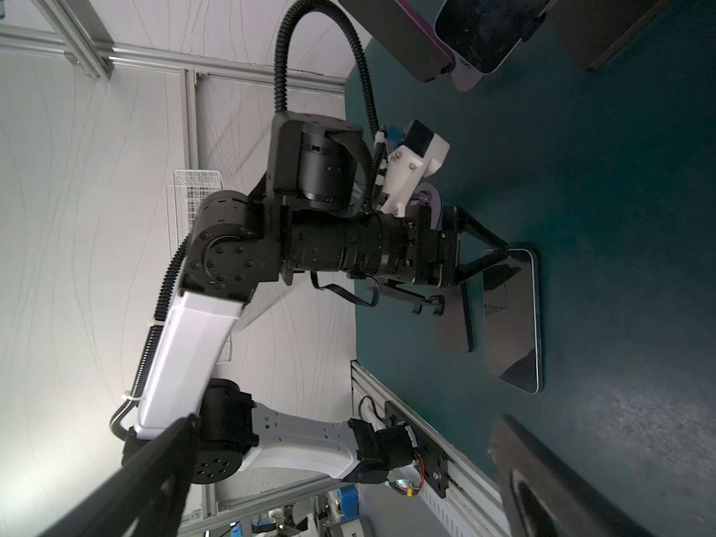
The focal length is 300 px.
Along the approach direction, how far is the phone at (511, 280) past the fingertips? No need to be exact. Roughly 0.23 m.
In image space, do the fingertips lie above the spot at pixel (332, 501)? Yes.
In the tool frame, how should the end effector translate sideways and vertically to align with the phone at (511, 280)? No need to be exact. 0.19 m right and 0.08 m down.
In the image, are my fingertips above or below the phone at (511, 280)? Below.
